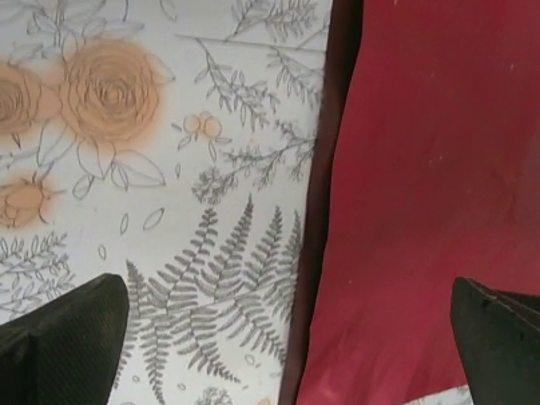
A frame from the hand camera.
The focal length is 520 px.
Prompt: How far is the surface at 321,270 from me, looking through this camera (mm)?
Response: 296

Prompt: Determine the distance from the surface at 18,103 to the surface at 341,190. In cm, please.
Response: 16.7

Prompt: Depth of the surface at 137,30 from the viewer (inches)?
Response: 8.6

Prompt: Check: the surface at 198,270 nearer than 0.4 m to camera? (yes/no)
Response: Yes.

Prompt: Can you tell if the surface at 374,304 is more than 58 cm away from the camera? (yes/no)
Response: No.

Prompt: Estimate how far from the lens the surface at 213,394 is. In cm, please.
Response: 27.4

